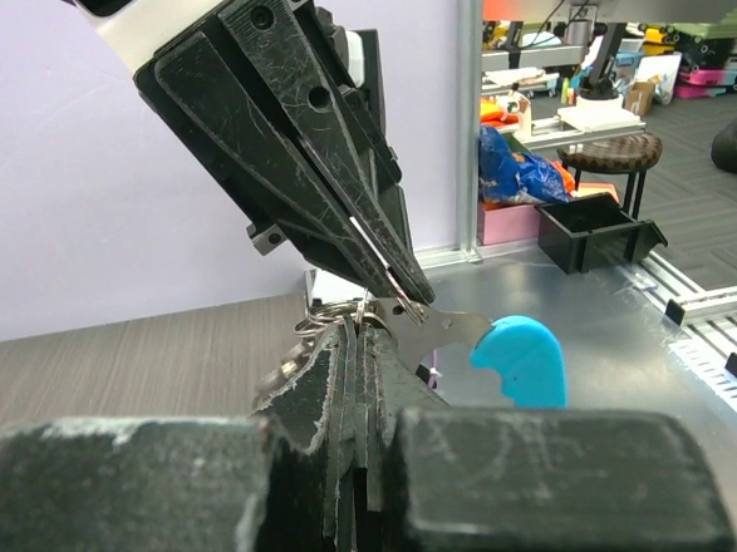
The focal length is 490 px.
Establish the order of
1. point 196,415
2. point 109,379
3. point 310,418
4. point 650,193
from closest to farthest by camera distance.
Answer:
point 310,418 → point 196,415 → point 109,379 → point 650,193

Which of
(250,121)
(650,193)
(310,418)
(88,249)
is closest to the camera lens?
(310,418)

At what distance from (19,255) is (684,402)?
95.0 centimetres

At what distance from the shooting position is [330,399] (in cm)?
8.8

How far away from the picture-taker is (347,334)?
5.22 inches

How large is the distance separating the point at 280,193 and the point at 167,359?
63.2cm

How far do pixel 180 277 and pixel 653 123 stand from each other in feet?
13.05

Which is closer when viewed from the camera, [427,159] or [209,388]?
[209,388]

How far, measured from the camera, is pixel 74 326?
838mm

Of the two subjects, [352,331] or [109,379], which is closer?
[352,331]

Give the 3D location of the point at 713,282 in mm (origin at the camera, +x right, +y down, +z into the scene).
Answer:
(1434, 29, 2024)

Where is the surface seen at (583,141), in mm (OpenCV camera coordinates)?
(552, -347, 1262)

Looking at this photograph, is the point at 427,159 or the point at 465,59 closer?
the point at 465,59

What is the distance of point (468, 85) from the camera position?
73.3 cm

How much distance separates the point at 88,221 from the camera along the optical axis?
75.2cm

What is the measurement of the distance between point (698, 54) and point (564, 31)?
13.884ft

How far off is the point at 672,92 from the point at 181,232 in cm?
457.5

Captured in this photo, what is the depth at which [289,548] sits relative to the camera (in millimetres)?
41

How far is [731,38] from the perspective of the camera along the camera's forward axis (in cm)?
387.9

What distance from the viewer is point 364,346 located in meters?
0.12

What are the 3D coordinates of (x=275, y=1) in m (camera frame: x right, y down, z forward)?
(-0.031, -0.092, 0.164)

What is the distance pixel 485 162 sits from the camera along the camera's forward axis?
2.561ft

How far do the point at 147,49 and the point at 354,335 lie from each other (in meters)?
0.13
